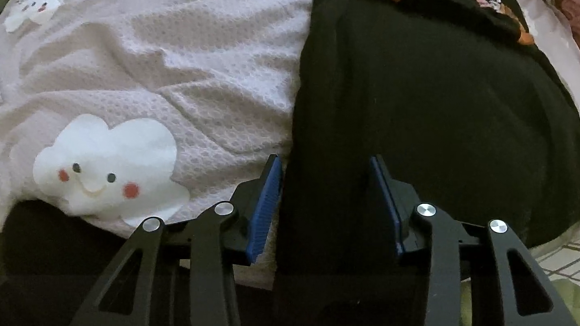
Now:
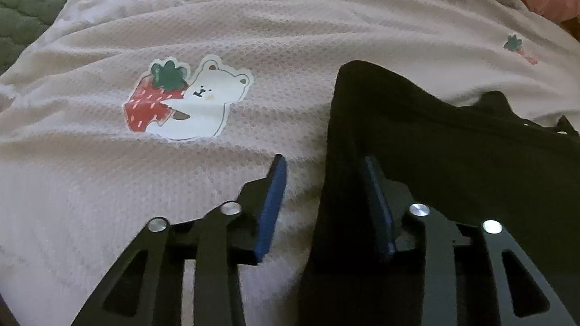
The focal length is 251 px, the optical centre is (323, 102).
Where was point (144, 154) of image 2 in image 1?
out of view
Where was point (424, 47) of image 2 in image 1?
out of view
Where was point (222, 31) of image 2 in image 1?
out of view
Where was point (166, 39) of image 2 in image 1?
out of view
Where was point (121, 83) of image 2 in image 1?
out of view
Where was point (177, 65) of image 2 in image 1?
out of view
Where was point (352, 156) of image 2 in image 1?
out of view
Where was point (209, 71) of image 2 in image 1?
out of view
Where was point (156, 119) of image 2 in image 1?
out of view
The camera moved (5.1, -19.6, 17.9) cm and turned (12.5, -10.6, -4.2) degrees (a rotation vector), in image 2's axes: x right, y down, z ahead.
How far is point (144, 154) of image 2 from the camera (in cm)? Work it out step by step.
Match in image 1: out of view, so can't triangulate
Depth by eye ≈ 12.7 cm
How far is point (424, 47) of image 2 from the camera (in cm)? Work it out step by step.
Match in image 1: out of view, so can't triangulate
Depth by eye ≈ 22.8 cm
